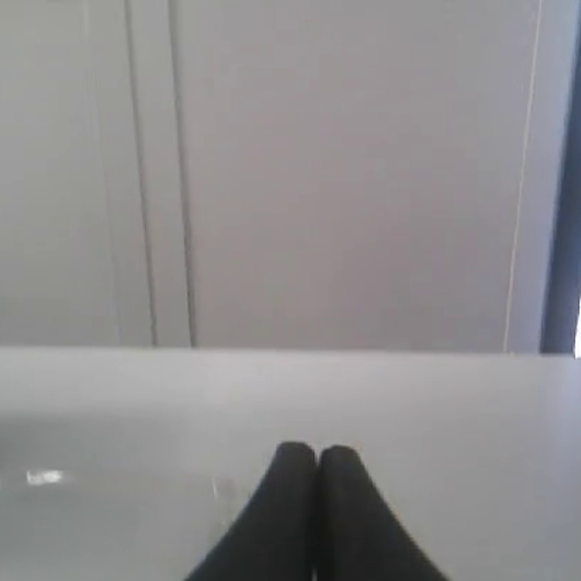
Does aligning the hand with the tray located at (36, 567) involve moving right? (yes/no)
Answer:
no
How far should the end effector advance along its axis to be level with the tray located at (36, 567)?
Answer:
256 millimetres
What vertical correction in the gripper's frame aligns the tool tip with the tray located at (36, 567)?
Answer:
231 millimetres down
